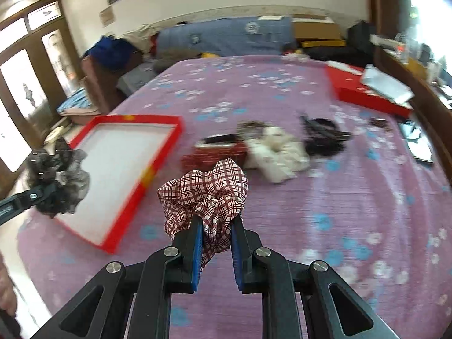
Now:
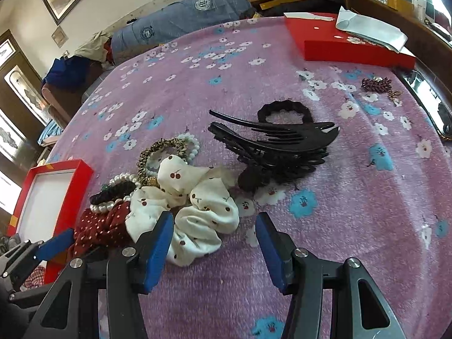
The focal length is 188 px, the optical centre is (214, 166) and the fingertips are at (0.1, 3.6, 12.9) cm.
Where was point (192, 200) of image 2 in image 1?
[285, 149]
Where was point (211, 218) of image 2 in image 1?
[295, 158]
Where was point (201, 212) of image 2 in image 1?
[291, 154]
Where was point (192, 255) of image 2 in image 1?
[284, 175]
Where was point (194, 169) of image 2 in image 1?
[287, 135]
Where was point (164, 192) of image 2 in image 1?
[267, 143]
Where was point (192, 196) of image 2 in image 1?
[283, 147]
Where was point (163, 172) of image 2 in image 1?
[270, 132]
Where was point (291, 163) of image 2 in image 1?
[331, 147]
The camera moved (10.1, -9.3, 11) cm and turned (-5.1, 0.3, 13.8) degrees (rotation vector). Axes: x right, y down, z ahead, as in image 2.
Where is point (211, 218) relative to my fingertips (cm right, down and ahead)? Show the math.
Same point in image 1: (295, 158)
Lens distortion: small
Without the rotation = (295, 158) rotated by (5.1, -0.3, -13.8) degrees = (289, 122)
Shift in y = 122 − 218 = -96 px
Pixels from centre = 122 − 166 = -44 px
Depth = (focal length × move down − pixels from centre × move ahead) / shift = (188 × (-9.3) − (-44) × 11) / (-96) = (-1748.4 − (-484)) / (-96) = -1264.4 / (-96) = 13.2 cm
Right of the camera = (x − centre x) × depth / focal length = (211 − 214) × 13.2 / 188 = -0.2 cm
Down from the camera = (y − centre y) × depth / focal length = (218 − 166) × 13.2 / 188 = 3.7 cm
Offset = (right, down, depth) − fingertips = (-0.2, 3.7, 13.2) − (0.1, 3.6, 12.9) = (-0.3, 0.1, 0.3) cm
Would the fingertips close on that exact spot? yes
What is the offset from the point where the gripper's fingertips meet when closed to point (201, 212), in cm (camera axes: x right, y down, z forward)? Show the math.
Same point in image 1: (291, 154)
Lens distortion: small
Without the rotation = (291, 154) rotated by (5.1, -0.3, -13.8) degrees = (284, 119)
Shift in y = 119 − 212 = -93 px
Pixels from centre = 119 − 166 = -47 px
Depth = (focal length × move down − pixels from centre × move ahead) / shift = (188 × (-9.3) − (-47) × 11) / (-93) = (-1748.4 − (-517)) / (-93) = -1231.4 / (-93) = 13.2 cm
Right of the camera = (x − centre x) × depth / focal length = (201 − 214) × 13.2 / 188 = -0.9 cm
Down from the camera = (y − centre y) × depth / focal length = (212 − 166) × 13.2 / 188 = 3.2 cm
Offset = (right, down, depth) − fingertips = (-0.9, 3.2, 13.2) − (0.1, 3.6, 12.9) = (-1.0, -0.4, 0.3) cm
Would the fingertips close on that exact spot? yes
